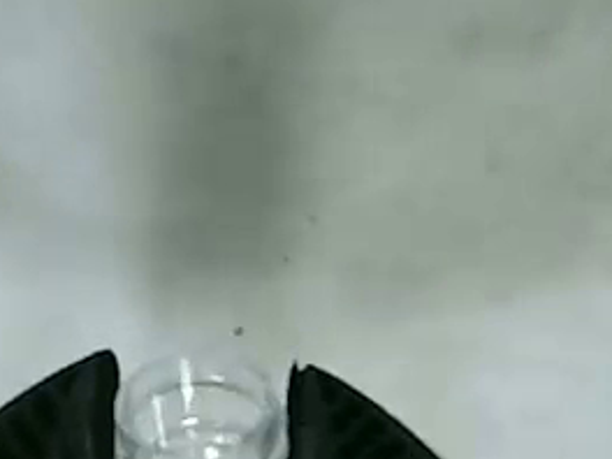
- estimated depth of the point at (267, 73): 12.7 cm
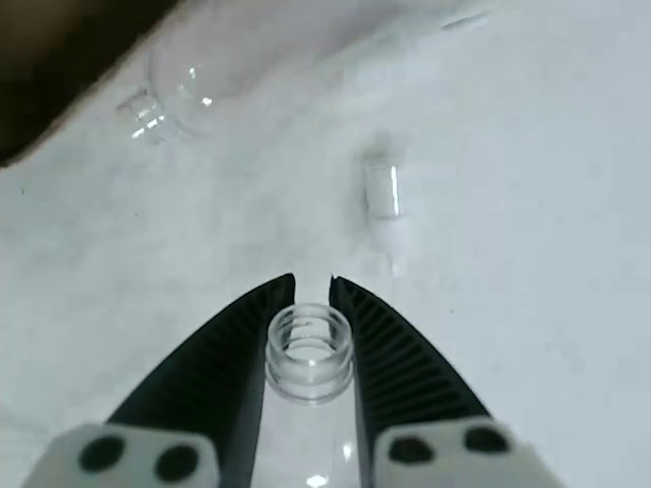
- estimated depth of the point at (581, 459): 34.0 cm
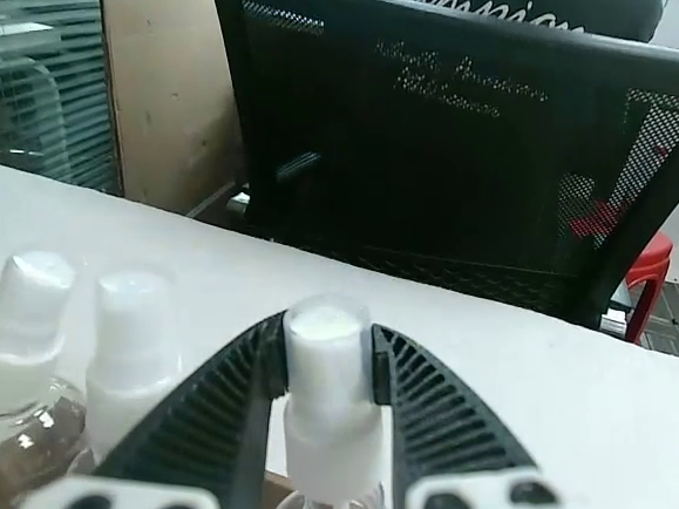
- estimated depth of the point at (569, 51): 42.6 cm
